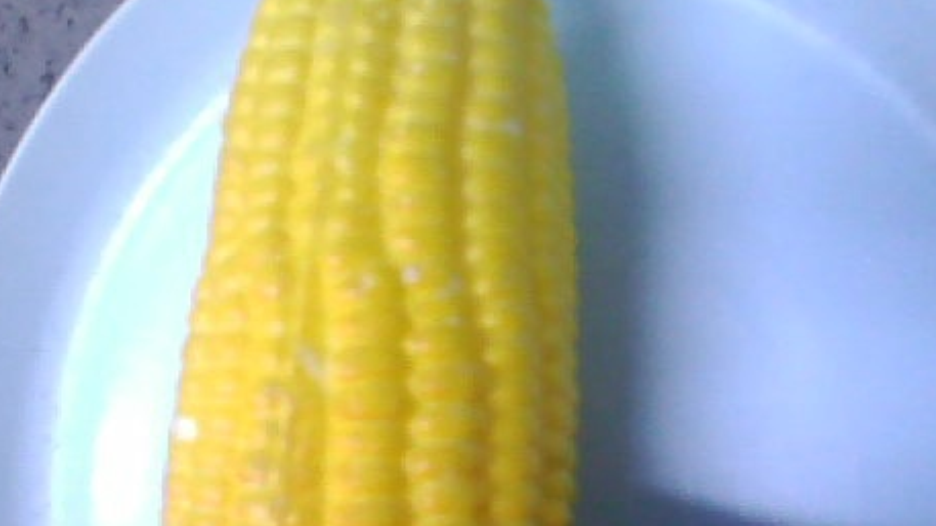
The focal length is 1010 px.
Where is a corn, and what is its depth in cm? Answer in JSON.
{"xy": [371, 449], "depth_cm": 9.8}
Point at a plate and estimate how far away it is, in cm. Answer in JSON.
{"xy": [785, 95], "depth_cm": 12.9}
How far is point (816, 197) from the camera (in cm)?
12.6
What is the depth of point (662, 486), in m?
0.13
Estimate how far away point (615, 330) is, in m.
0.14
